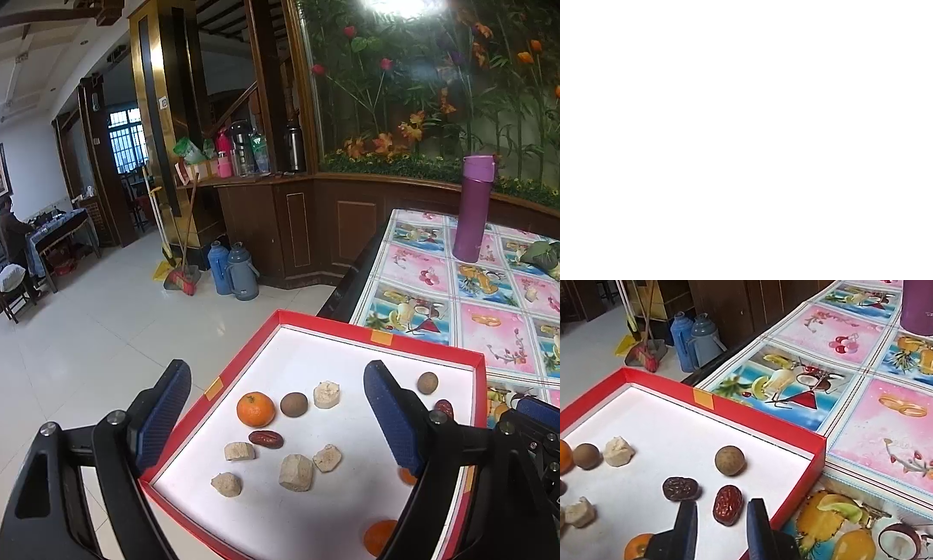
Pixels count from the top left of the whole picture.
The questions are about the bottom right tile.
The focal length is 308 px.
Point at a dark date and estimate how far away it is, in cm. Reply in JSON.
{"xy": [680, 489], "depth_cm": 21.3}
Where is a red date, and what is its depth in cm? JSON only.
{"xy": [727, 504], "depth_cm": 19.8}
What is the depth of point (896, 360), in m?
0.327
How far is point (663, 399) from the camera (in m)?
0.326
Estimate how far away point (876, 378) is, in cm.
30.8
